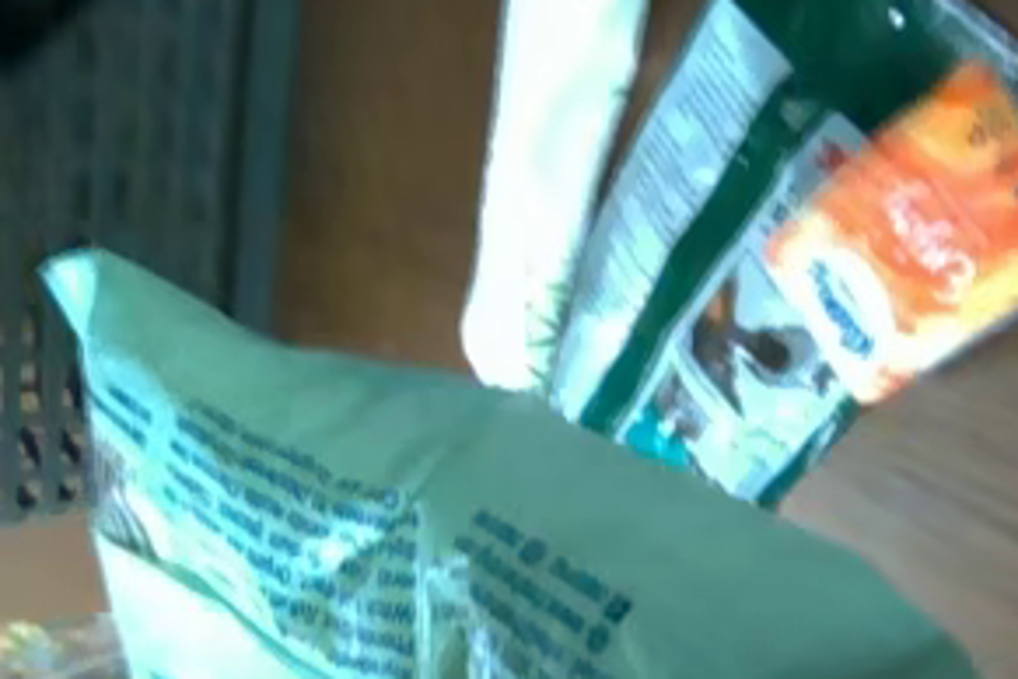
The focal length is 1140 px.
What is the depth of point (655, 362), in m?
0.39
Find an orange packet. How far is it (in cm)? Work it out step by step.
Pixel: (949, 225)
Endpoints: (861, 151), (1000, 321)
Size in the image = sqrt((1000 - 861)**2 + (321 - 151)**2) = 220 px
Real size ~ 5.5 cm
Depth = focal length * real size / size in the image = 1140 * 5.5 / 220 = 28.5 cm
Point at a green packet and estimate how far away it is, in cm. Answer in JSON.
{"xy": [690, 372], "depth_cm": 37.0}
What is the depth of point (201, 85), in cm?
63.0
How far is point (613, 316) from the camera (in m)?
0.41
